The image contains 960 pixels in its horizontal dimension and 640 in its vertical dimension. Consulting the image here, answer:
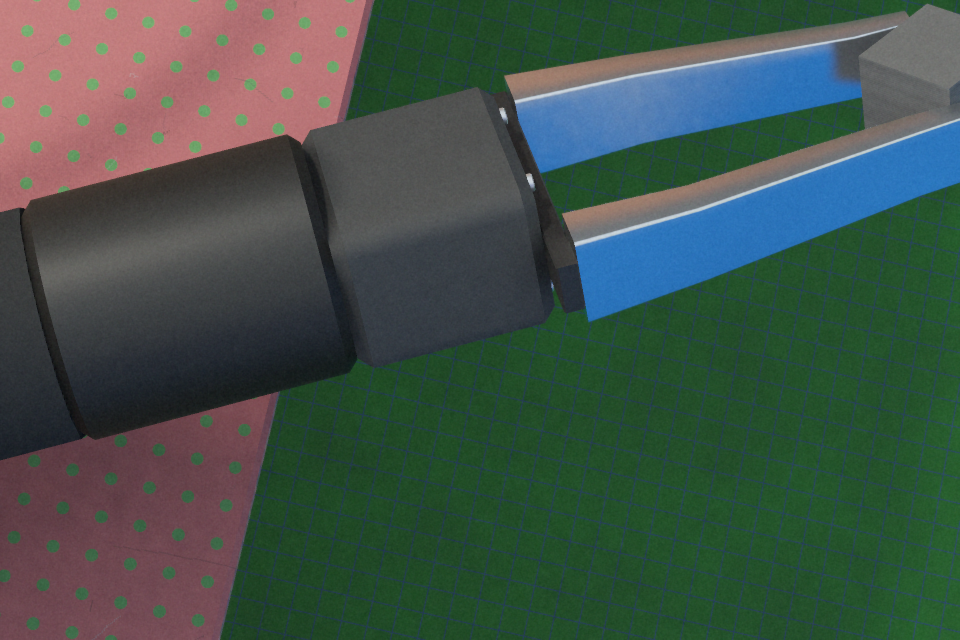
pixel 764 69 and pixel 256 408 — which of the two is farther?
pixel 256 408

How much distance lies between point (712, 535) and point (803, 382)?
0.102 meters

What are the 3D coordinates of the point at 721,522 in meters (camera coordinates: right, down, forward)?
(0.133, 0.112, 1.431)

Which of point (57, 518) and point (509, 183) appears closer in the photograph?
point (509, 183)

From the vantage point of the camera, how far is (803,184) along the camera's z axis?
684 mm

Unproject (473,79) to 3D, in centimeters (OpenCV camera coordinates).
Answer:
(-0.4, -13.6, 146.7)

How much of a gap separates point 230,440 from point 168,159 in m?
0.091

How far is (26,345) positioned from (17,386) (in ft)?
0.037

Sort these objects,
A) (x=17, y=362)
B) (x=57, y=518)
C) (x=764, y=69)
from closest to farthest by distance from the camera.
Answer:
(x=17, y=362), (x=764, y=69), (x=57, y=518)

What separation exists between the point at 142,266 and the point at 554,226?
0.109m

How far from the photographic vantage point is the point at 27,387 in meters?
0.675

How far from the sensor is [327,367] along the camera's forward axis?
69.5 cm

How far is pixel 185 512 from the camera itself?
0.790 metres

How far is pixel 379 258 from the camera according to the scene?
67.7 centimetres

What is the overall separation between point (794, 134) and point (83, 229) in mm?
852

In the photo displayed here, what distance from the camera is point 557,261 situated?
676 mm

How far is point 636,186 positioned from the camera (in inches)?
57.62

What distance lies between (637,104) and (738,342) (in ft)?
2.381

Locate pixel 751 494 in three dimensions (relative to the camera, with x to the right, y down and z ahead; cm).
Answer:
(15.0, 9.7, 143.5)

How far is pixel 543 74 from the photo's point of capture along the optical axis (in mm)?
737

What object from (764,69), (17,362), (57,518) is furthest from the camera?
(57,518)

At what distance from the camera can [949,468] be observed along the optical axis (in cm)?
144.9
